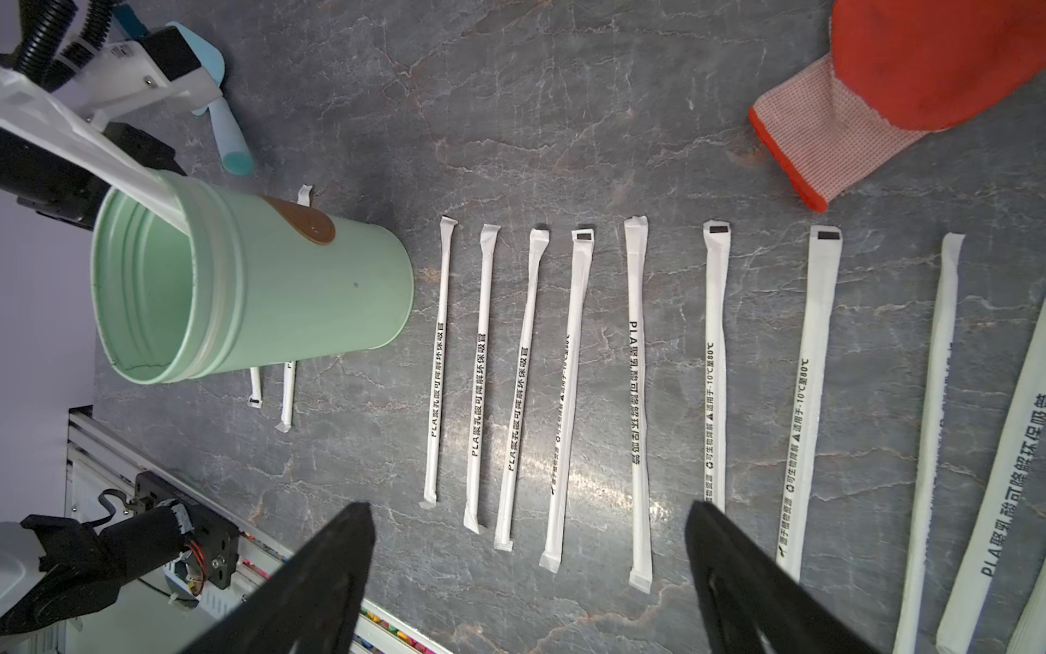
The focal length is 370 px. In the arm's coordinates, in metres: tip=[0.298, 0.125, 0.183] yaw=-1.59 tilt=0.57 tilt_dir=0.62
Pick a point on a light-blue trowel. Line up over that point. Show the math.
Light-blue trowel: at (237, 159)
Where the gripper would land: (614, 394)
Error right in the picture ≈ -0.360 m
Error up in the picture ≈ 0.187 m
Picture right, in the arm's axes = (cos(yaw), sin(yaw)) = (cos(-1.59), sin(-1.59)) = (-0.019, -1.000)
Picture up, in the arm's axes = (-sin(yaw), cos(yaw)) = (1.000, -0.019)
Move = error right · picture right + error up · picture up = -0.360 · (-0.019, -1.000) + 0.187 · (1.000, -0.019) = (0.194, 0.356) m
New position = tip + move = (0.298, 0.125) + (0.194, 0.356) = (0.492, 0.481) m
Length of the move = √(0.194² + 0.356²) = 0.405 m
Lined up before moving (within 0.02 m)? 0.405 ≥ 0.02, so no
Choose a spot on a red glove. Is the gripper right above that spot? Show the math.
Red glove: at (924, 62)
Where the gripper would land: (614, 394)
Error right in the picture ≈ 0.151 m
Error up in the picture ≈ 0.170 m
Picture right, in the arm's axes = (cos(yaw), sin(yaw)) = (cos(-1.59), sin(-1.59)) = (-0.019, -1.000)
Picture up, in the arm's axes = (-sin(yaw), cos(yaw)) = (1.000, -0.019)
Move = error right · picture right + error up · picture up = 0.151 · (-0.019, -1.000) + 0.170 · (1.000, -0.019) = (0.167, -0.154) m
New position = tip + move = (0.298, 0.125) + (0.167, -0.154) = (0.465, -0.029) m
Length of the move = √(0.167² + (-0.154)²) = 0.227 m
Lined up (within 0.02 m)? 0.227 ≥ 0.02, so no
